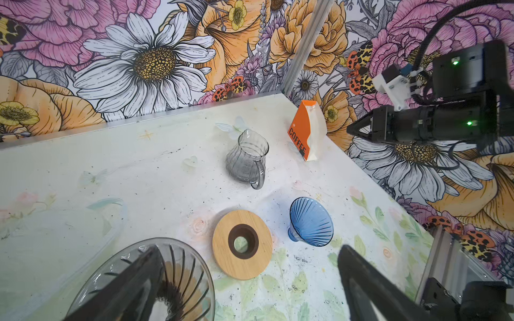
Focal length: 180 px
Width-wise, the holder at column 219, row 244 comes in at 11.8 cm.
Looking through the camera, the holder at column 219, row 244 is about 33.7 cm away.
